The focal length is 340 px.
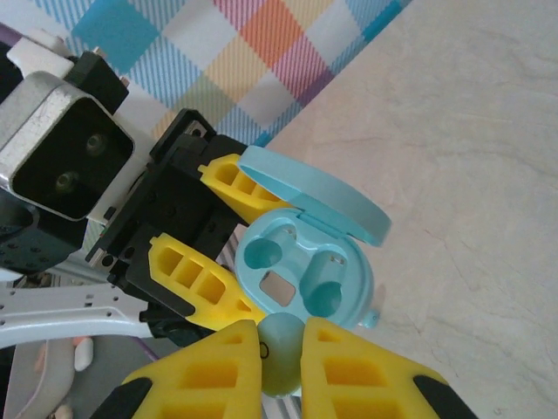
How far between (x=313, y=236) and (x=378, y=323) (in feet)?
0.98

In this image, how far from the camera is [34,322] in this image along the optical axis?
0.36 meters

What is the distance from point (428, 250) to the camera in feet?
1.26

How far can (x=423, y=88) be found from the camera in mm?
488

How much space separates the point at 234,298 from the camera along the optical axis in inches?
5.38

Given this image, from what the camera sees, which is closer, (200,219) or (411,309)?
(200,219)

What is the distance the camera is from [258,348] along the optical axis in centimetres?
7.5

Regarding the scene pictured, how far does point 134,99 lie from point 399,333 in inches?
20.62

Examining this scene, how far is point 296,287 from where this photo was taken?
0.399 ft

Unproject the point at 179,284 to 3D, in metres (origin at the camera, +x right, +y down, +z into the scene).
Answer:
(-0.040, 0.030, 0.141)

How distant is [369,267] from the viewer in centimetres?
11.9

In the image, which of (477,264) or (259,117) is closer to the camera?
(477,264)

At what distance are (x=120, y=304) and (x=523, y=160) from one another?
473 millimetres

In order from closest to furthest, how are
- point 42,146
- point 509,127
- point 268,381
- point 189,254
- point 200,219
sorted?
1. point 268,381
2. point 42,146
3. point 189,254
4. point 200,219
5. point 509,127

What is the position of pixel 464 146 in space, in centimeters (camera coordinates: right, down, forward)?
(23.0, -7.8, 41.2)

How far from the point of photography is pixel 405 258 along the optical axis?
0.40 meters

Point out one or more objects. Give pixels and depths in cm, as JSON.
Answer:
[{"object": "charging case", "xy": [302, 271], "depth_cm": 12.4}]

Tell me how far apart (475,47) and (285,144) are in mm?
317
